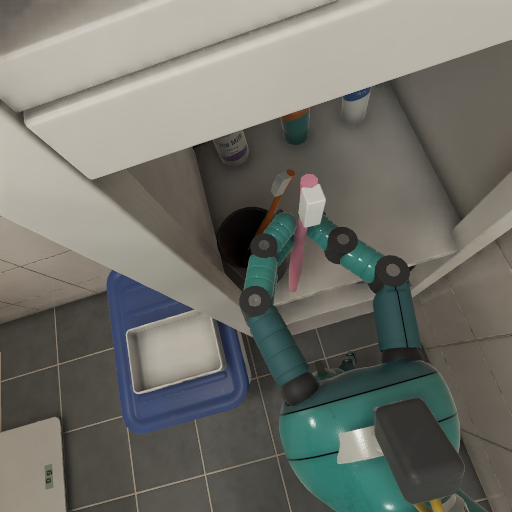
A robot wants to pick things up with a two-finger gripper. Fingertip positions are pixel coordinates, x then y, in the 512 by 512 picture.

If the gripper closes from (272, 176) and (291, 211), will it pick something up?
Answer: Yes

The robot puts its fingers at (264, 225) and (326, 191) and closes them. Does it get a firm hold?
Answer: No

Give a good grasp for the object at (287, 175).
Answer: [[263, 189], [304, 194]]

